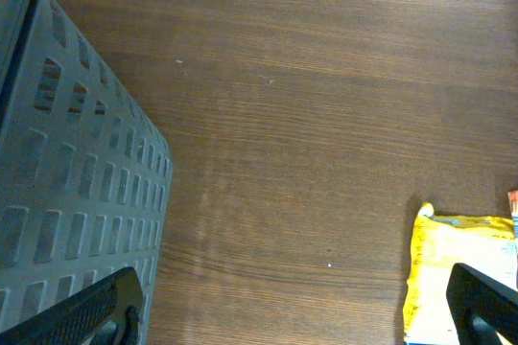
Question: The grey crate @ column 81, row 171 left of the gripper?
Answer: Yes

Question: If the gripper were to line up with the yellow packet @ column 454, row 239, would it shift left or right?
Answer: Right

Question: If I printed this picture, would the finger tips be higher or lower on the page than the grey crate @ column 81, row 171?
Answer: Lower

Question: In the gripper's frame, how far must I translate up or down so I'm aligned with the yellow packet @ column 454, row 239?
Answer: 14.5 cm down

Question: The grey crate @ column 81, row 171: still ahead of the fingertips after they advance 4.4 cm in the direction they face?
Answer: Yes

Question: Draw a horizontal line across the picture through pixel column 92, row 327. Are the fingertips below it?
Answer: No

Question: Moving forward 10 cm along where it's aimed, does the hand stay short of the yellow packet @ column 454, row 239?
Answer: Yes

